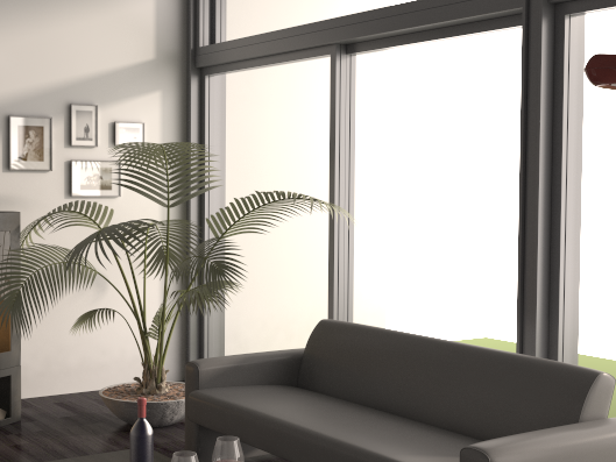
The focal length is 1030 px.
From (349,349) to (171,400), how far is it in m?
1.28

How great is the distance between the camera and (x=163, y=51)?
7.15 metres

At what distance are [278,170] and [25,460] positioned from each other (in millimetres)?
3266

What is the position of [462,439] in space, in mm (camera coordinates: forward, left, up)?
(4139, -616, -831)

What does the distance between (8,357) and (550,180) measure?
3238 mm

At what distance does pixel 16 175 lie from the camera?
658 centimetres

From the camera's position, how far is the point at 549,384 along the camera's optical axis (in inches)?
160

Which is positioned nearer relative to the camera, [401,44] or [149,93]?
[401,44]

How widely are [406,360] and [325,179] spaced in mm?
3455

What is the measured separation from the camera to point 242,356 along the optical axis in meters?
5.18

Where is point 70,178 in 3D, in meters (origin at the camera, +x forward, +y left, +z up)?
(6.79, 1.58, 0.35)

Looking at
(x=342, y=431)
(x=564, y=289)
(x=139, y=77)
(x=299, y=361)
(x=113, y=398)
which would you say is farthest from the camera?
(x=139, y=77)

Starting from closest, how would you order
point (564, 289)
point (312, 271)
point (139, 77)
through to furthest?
point (564, 289), point (139, 77), point (312, 271)

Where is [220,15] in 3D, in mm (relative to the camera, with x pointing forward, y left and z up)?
(7240, 615, 1515)

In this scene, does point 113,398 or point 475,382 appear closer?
point 475,382

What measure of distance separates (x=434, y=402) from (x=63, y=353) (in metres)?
3.18

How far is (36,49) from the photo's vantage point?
6620mm

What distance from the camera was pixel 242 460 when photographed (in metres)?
3.65

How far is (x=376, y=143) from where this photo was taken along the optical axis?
8.29 metres

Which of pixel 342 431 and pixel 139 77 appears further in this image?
pixel 139 77

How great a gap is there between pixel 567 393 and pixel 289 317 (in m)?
4.05

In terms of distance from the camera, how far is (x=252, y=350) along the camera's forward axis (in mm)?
7679

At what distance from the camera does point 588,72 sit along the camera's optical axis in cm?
295
